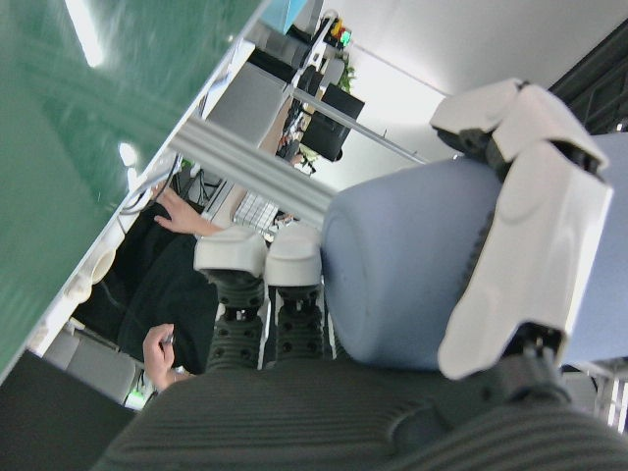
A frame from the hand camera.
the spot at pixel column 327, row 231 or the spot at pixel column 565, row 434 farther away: the spot at pixel column 327, row 231
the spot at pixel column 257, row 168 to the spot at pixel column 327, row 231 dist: 48.2 cm
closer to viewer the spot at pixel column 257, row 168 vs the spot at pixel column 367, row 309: the spot at pixel column 367, row 309
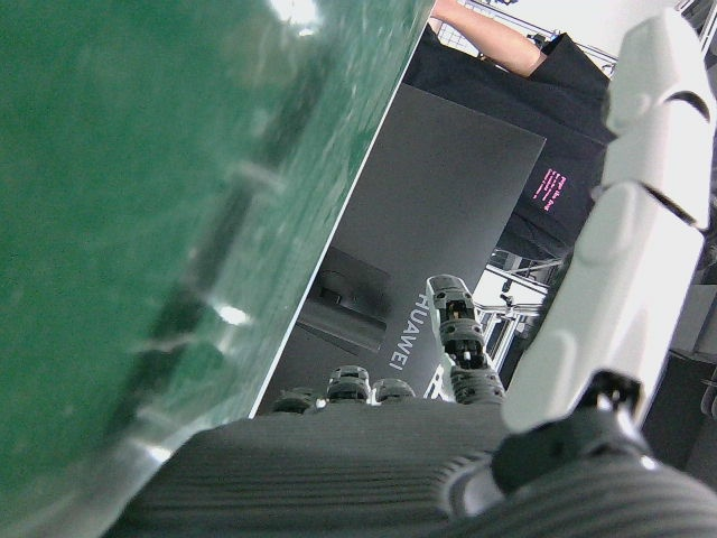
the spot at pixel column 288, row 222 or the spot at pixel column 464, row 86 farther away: the spot at pixel column 464, row 86
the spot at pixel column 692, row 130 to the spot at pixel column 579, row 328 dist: 3.7 cm
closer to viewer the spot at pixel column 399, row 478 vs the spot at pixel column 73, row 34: the spot at pixel column 73, row 34
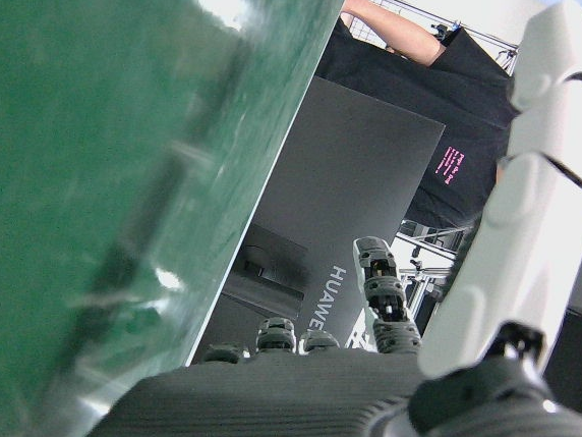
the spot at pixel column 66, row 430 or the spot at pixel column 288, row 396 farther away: the spot at pixel column 66, row 430
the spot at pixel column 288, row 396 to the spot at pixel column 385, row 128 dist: 53.3 cm
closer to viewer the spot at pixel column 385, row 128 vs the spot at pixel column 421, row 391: the spot at pixel column 421, row 391
